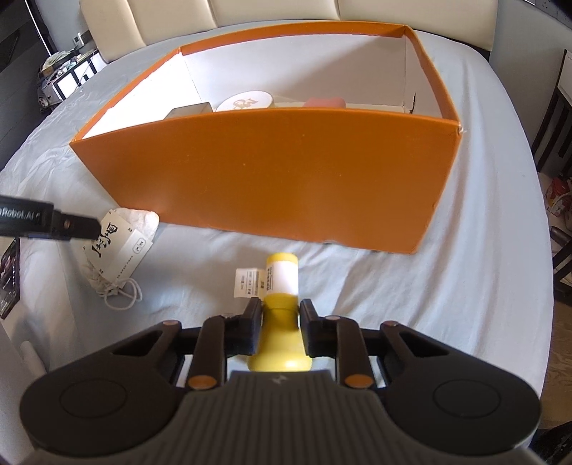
what is distance of the pouch at (117, 243) to the camera
[cm] 21.6
farther from camera: the white paper tag at (246, 282) or the spot at (378, 45)? spot at (378, 45)
How much depth separates the box at (271, 171) from the spot at (121, 275) (cm)? 6.8
depth from camera for the spot at (306, 158)
[cm] 13.4
Say how much deeper the spot at (156, 87) sits than the spot at (455, 235). [cm] 7.5
Of the two, the spot at (341, 190) and the yellow bottle at (281, 336), which one is farther back? spot at (341, 190)
Tell me the distance between the camera and the spot at (470, 96). [cm] 29.2
